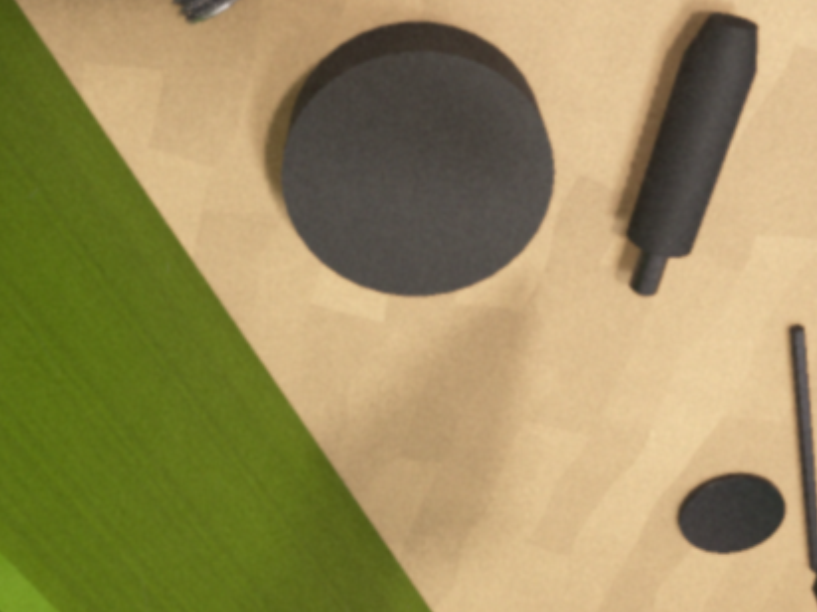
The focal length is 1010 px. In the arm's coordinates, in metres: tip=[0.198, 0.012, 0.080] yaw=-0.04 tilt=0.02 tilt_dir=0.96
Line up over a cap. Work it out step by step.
Cap: pixel (416, 159)
Going straight down, the gripper lands at: (391, 221)
Error right in the picture ≈ 0.004 m
Error up in the picture ≈ 0.011 m
Picture right, in the arm's axes = (cos(yaw), sin(yaw)) = (cos(-0.04), sin(-0.04)) = (0.999, -0.040)
Picture up, in the arm's axes = (-sin(yaw), cos(yaw)) = (0.040, 0.999)
Move = error right × picture right + error up × picture up = 0.004 × (0.999, -0.040) + 0.011 × (0.040, 0.999) = (0.004, 0.011) m
Goal = tip + move = (0.198, 0.012) + (0.004, 0.011) = (0.202, 0.023) m
Length of the move = √(0.004² + 0.011²) = 0.012 m
Already lined up (within 0.02 m)? 0.012 < 0.02, so yes
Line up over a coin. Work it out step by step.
Coin: pixel (732, 513)
Going straight down, the gripper lands at: (391, 221)
Error right in the picture ≈ 0.074 m
Error up in the picture ≈ -0.081 m
Picture right, in the arm's axes = (cos(yaw), sin(yaw)) = (cos(-0.04), sin(-0.04)) = (0.999, -0.040)
Picture up, in the arm's axes = (-sin(yaw), cos(yaw)) = (0.040, 0.999)
Move = error right × picture right + error up × picture up = 0.074 × (0.999, -0.040) + (-0.081) × (0.040, 0.999) = (0.071, -0.084) m
Goal = tip + move = (0.198, 0.012) + (0.071, -0.084) = (0.269, -0.072) m
Length of the move = √(0.071² + (-0.084)²) = 0.110 m
Already lined up (within 0.02 m)? 0.110 ≥ 0.02, so no
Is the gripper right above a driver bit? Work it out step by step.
Driver bit: pixel (806, 442)
Going straight down, the gripper lands at: (391, 221)
Error right in the picture ≈ 0.085 m
Error up in the picture ≈ -0.061 m
Picture right, in the arm's axes = (cos(yaw), sin(yaw)) = (cos(-0.04), sin(-0.04)) = (0.999, -0.040)
Picture up, in the arm's axes = (-sin(yaw), cos(yaw)) = (0.040, 0.999)
Move = error right × picture right + error up × picture up = 0.085 × (0.999, -0.040) + (-0.061) × (0.040, 0.999) = (0.082, -0.064) m
Goal = tip + move = (0.198, 0.012) + (0.082, -0.064) = (0.280, -0.052) m
Length of the move = √(0.082² + (-0.064)²) = 0.104 m
Lined up (within 0.02 m)? 0.104 ≥ 0.02, so no
